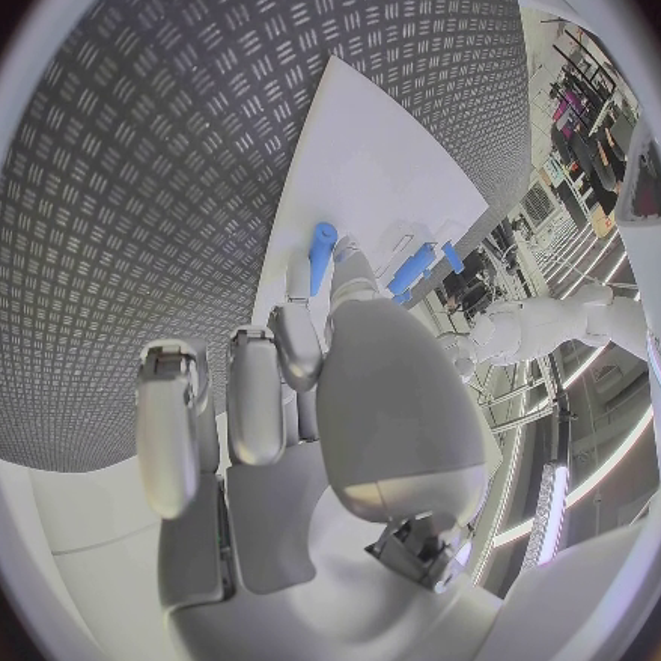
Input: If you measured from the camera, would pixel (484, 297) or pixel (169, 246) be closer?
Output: pixel (169, 246)
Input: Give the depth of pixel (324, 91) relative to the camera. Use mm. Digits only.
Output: 58
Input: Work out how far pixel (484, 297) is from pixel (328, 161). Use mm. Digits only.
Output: 2072
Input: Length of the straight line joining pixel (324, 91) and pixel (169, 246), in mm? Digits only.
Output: 87
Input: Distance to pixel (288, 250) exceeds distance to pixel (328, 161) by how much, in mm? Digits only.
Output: 38
